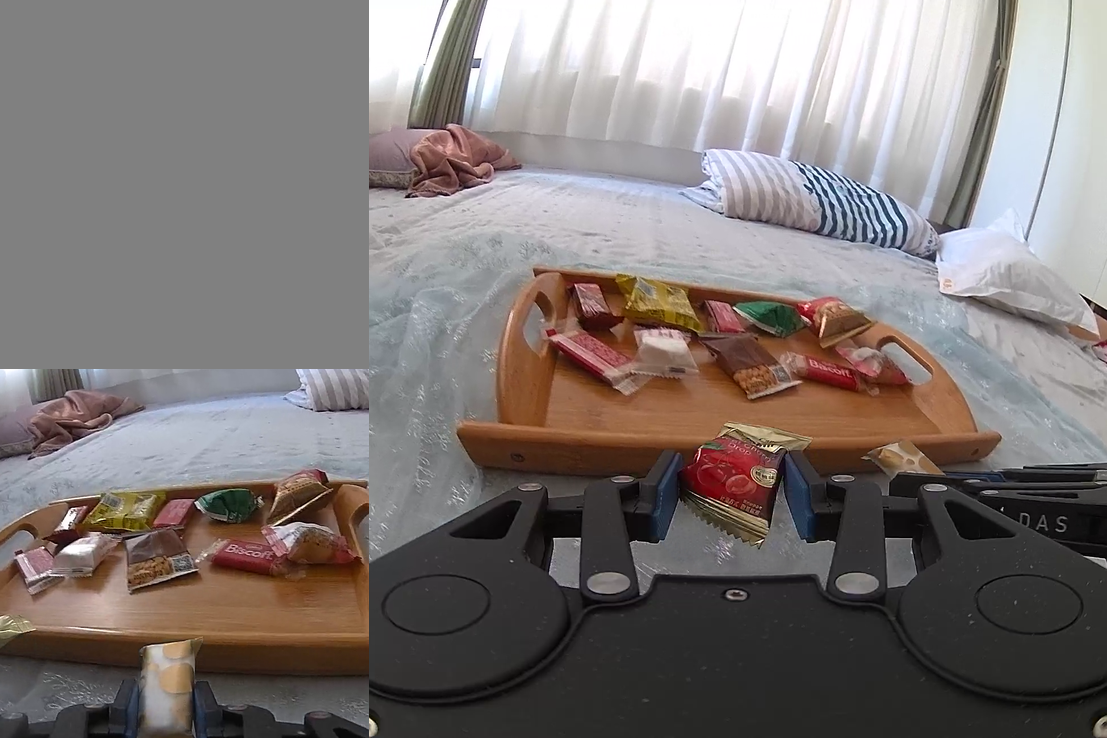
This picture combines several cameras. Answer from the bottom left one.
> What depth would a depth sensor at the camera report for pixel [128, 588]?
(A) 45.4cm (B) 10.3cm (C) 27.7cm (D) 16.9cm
C
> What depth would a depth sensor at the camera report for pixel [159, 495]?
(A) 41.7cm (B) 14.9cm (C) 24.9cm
A
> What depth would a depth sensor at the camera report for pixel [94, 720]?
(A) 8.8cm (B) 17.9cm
A
